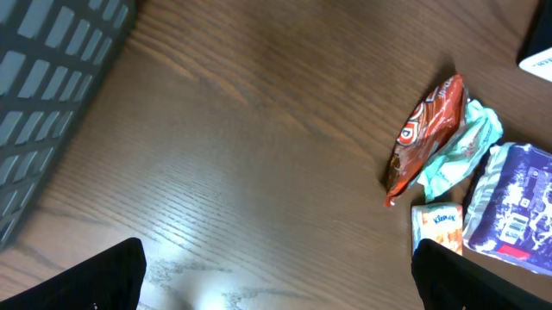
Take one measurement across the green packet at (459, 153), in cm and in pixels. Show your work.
Physical span ≈ 12.4 cm
Edges: (427, 200), (491, 109)
Apparent span = sqrt((491 - 427)^2 + (200 - 109)^2) = 111 px
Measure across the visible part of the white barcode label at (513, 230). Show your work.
Physical span ≈ 3.3 cm
Edges: (507, 242), (521, 215)
Apparent span = sqrt((521 - 507)^2 + (242 - 215)^2) = 30 px
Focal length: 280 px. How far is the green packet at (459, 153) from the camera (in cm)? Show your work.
Depth = focal length * physical span / apparent span = 280 * 12.4 / 111 = 31.3 cm
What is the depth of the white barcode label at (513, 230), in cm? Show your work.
Depth = focal length * physical span / apparent span = 280 * 3.3 / 30 = 30.8 cm
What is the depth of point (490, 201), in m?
0.32
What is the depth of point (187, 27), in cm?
29.6
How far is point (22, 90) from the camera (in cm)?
16.9
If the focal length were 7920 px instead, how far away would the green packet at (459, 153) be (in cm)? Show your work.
Depth = focal length * physical span / apparent span = 7920 * 12.4 / 111 = 884.8 cm
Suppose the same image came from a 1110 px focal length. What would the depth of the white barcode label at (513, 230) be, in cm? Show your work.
Depth = focal length * physical span / apparent span = 1110 * 3.3 / 30 = 122.1 cm
